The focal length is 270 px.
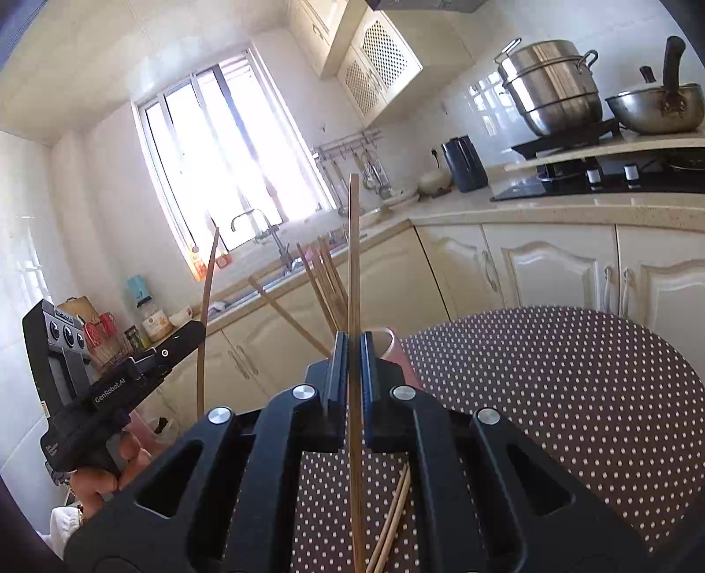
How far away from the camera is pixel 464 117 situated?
1.17 metres

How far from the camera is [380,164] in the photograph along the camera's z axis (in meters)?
1.59

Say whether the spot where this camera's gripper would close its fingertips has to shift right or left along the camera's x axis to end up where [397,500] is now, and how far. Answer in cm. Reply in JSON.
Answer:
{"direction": "right", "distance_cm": 3.9}

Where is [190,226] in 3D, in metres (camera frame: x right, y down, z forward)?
(-1.005, -0.274, 1.437)

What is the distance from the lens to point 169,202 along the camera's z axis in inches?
53.12

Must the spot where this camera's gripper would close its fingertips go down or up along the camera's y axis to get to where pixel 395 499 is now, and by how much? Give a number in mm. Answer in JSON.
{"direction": "down", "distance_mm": 176}

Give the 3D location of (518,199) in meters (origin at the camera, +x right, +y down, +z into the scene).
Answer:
(0.424, -0.186, 0.588)

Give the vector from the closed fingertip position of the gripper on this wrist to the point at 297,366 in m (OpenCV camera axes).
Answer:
(-0.223, 0.336, 0.880)

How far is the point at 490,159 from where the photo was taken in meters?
1.19

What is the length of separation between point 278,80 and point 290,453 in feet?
6.12

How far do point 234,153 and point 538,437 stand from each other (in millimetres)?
1809

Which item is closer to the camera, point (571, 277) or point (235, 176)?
point (571, 277)

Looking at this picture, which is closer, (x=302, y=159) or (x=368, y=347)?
(x=368, y=347)

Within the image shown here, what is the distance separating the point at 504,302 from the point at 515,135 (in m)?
0.79

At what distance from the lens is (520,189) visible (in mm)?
650

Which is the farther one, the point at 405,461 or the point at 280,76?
the point at 280,76

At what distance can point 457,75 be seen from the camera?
3.244ft

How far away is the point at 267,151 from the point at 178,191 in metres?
0.62

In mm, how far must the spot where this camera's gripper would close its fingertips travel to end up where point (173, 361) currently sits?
138

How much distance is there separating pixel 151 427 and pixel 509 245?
4.773 ft

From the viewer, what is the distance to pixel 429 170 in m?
1.65

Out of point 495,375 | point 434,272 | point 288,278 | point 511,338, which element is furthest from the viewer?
point 434,272

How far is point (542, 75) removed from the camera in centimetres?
40.7

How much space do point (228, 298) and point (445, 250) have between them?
1.14 m

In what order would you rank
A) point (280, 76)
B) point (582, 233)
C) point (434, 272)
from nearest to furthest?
1. point (582, 233)
2. point (434, 272)
3. point (280, 76)

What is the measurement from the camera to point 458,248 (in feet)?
2.81

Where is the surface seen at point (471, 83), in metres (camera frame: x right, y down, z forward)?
(0.563, -0.900, 0.981)
